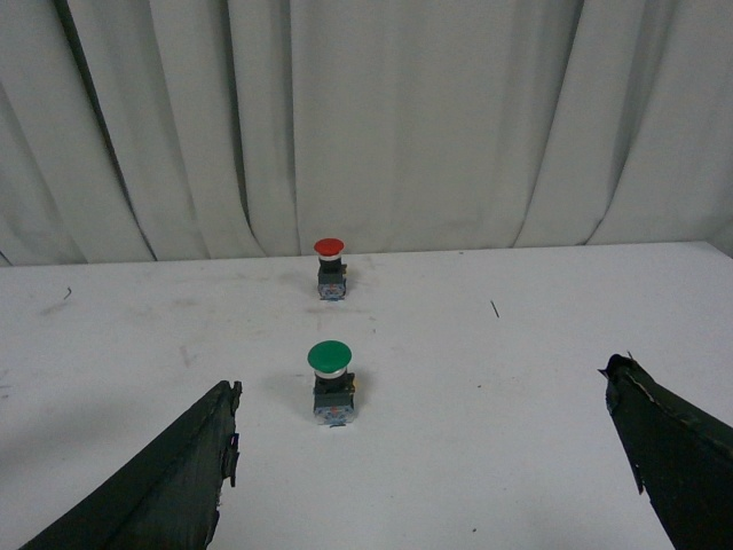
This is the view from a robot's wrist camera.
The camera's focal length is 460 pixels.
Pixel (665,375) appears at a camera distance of 19 in.
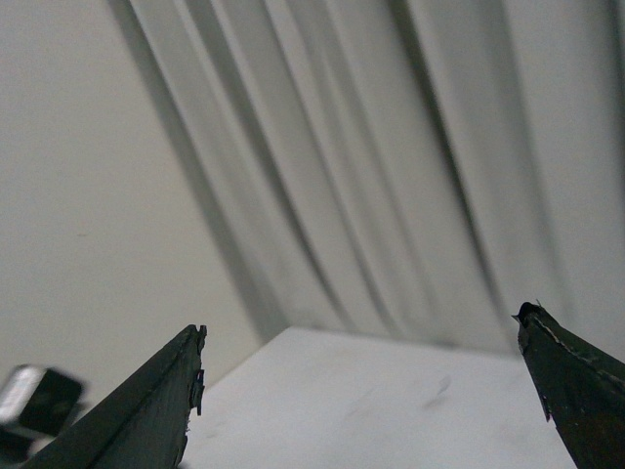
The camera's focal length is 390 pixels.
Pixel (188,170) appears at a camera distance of 34 in.
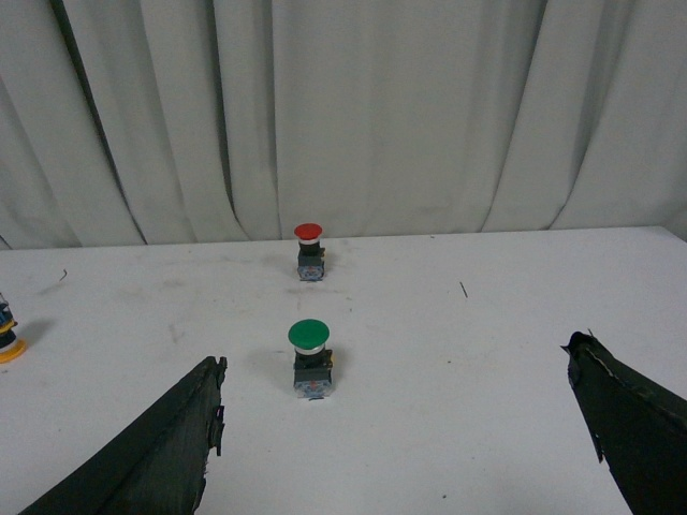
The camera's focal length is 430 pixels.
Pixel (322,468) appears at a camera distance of 14 in.
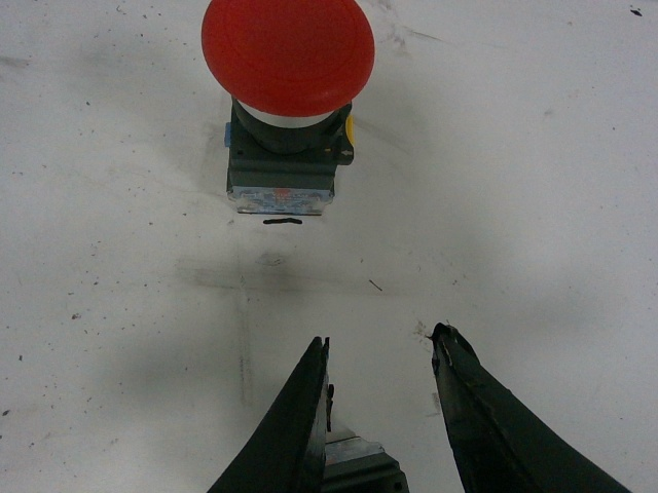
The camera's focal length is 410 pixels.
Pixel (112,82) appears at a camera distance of 6 in.
